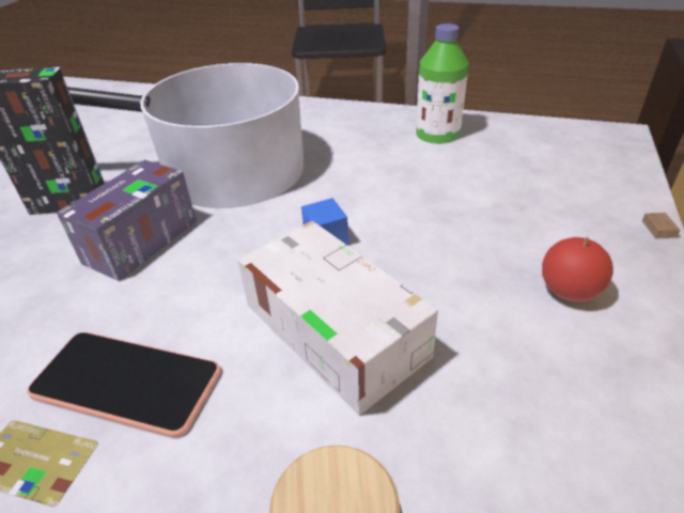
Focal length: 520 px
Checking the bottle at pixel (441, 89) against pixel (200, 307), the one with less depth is pixel (200, 307).
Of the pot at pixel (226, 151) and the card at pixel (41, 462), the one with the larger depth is the pot.
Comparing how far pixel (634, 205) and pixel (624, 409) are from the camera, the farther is pixel (634, 205).
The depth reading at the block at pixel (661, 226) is fifty-eight centimetres.
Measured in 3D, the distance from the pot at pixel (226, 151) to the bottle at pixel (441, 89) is thirty-two centimetres.
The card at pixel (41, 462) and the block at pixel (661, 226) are sixty-five centimetres apart.
